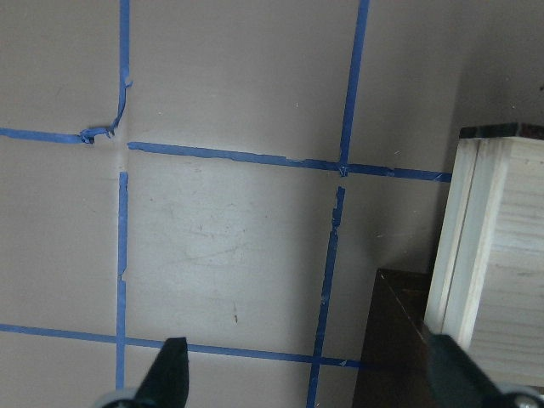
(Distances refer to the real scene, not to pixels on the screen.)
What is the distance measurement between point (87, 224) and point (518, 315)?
0.442 meters

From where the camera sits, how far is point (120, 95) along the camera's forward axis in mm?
419

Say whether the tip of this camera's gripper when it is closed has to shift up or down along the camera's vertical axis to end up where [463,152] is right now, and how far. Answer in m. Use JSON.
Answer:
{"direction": "up", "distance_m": 0.099}

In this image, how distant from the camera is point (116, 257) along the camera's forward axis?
460 millimetres

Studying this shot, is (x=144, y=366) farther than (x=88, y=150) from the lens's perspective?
Yes

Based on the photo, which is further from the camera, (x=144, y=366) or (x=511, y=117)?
(x=144, y=366)

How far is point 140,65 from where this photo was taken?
1.352 feet

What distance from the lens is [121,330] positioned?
480mm

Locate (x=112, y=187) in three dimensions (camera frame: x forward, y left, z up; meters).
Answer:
(0.441, 0.181, 0.020)

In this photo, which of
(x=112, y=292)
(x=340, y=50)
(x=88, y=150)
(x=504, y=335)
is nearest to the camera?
(x=504, y=335)

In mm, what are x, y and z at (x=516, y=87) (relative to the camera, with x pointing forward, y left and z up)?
(408, -251, 122)

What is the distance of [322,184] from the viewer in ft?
1.428

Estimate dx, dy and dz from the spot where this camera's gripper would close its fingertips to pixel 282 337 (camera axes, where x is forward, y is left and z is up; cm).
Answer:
(31.7, 0.2, -10.2)

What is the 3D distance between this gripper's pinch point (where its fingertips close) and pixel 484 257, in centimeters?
17.2

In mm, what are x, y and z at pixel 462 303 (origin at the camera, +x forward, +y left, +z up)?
(279, -134, -69)

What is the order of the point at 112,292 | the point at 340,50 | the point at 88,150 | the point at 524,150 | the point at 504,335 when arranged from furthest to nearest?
the point at 112,292
the point at 88,150
the point at 340,50
the point at 504,335
the point at 524,150

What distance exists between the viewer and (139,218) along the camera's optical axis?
0.448 meters

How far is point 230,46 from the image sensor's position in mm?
406

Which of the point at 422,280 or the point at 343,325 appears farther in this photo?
the point at 343,325

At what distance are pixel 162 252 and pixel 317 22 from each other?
30.1 centimetres

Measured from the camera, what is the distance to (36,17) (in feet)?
1.324

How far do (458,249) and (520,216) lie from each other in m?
0.067

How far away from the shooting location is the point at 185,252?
45.6 centimetres

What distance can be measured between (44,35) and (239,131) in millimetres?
223

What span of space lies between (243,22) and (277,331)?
348 millimetres

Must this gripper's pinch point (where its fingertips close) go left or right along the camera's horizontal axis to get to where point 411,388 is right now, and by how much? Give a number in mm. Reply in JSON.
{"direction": "right", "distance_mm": 101}

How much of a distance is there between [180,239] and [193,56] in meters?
0.200
